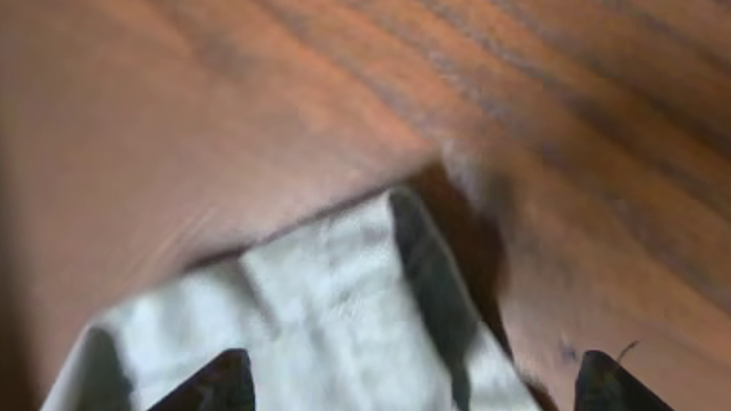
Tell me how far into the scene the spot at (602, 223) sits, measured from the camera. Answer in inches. 5.9 inches
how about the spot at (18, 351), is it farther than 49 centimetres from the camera no
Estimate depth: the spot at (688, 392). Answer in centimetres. 14.6 centimetres
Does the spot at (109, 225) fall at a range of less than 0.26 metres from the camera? yes
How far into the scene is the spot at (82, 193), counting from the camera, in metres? 0.190 metres
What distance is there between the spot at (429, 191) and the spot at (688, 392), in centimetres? 8.1 centimetres
